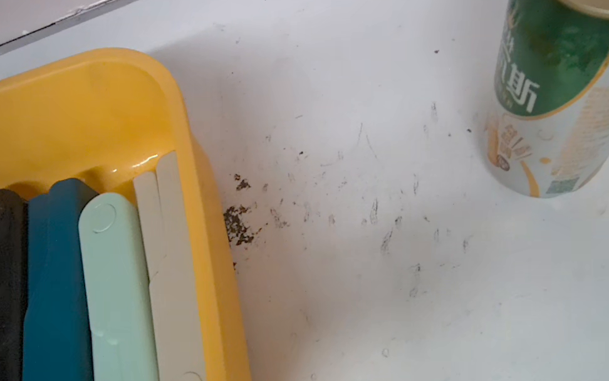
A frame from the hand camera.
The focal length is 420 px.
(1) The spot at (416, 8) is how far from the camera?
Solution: ~31 cm
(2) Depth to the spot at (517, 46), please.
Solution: ~16 cm
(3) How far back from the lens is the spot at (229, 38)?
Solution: ~34 cm
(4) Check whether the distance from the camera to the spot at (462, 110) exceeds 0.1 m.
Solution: Yes
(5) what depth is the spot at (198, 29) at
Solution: ~35 cm
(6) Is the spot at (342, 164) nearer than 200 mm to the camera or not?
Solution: No
